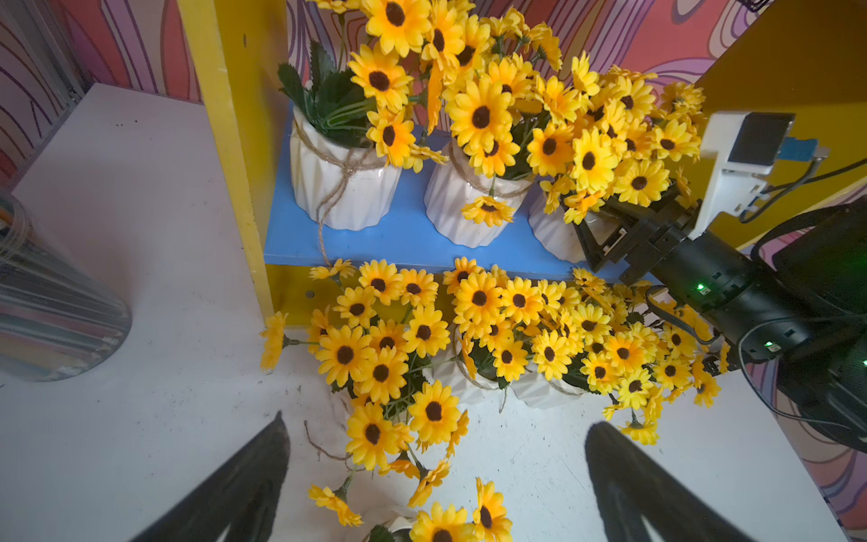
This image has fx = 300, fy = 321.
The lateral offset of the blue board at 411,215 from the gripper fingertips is 2.4 centimeters left.
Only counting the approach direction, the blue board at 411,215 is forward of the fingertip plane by 23.0 centimeters.
